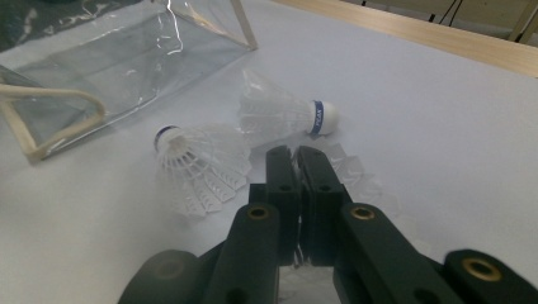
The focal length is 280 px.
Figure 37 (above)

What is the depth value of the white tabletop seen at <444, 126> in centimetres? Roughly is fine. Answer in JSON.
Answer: {"answer_cm": 22}
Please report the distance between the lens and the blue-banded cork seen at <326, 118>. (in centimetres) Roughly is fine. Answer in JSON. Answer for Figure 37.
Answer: {"answer_cm": 20}
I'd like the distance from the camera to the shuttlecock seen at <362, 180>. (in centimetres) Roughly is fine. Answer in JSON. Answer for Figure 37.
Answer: {"answer_cm": 19}
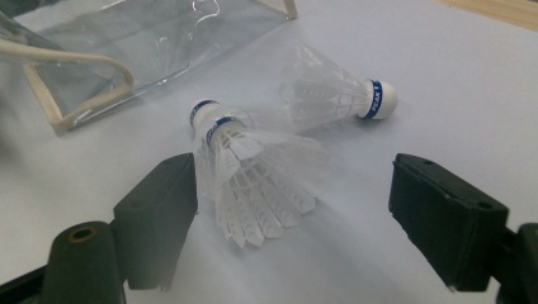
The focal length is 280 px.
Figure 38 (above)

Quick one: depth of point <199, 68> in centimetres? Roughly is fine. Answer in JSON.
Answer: {"answer_cm": 25}
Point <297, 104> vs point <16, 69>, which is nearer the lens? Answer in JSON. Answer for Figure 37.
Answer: {"answer": "point <297, 104>"}
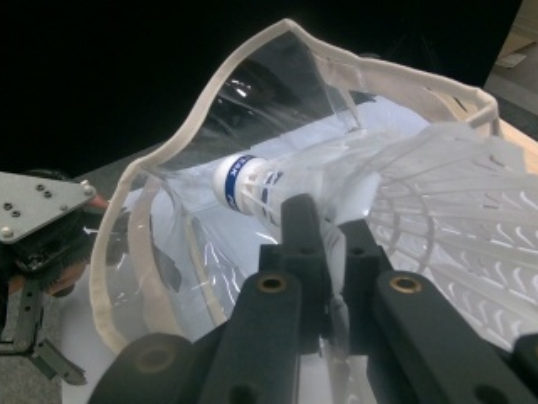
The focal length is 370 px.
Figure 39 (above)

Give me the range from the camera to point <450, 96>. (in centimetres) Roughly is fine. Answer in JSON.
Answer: {"answer_cm": 22}
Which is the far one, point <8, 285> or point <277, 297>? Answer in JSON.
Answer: {"answer": "point <8, 285>"}
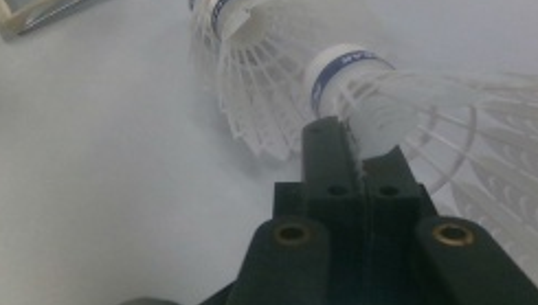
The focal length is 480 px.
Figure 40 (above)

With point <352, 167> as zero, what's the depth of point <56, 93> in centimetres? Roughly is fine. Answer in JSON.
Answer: {"answer_cm": 14}
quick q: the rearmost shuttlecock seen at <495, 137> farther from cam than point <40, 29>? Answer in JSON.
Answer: {"answer": false}
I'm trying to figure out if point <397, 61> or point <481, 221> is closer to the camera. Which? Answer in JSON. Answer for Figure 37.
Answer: {"answer": "point <481, 221>"}
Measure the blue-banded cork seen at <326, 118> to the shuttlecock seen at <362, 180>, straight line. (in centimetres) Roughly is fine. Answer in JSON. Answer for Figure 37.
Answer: {"answer_cm": 5}
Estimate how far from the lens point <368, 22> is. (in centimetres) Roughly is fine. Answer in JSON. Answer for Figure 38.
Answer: {"answer_cm": 27}
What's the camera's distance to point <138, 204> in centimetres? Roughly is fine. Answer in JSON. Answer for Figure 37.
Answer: {"answer_cm": 19}
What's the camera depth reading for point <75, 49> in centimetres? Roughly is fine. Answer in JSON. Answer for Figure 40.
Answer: {"answer_cm": 25}
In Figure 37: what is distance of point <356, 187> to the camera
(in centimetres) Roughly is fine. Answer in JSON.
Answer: {"answer_cm": 19}
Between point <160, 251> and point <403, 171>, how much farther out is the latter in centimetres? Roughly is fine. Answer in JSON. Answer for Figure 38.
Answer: {"answer_cm": 2}
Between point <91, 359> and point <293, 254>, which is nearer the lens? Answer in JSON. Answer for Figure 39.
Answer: {"answer": "point <293, 254>"}
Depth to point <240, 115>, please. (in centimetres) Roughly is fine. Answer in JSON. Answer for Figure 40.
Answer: {"answer_cm": 19}
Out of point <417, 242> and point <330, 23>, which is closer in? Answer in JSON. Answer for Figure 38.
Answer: {"answer": "point <417, 242>"}
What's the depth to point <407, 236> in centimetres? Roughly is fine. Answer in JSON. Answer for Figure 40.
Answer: {"answer_cm": 8}
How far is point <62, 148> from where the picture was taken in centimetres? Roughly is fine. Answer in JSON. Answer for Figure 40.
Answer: {"answer_cm": 21}
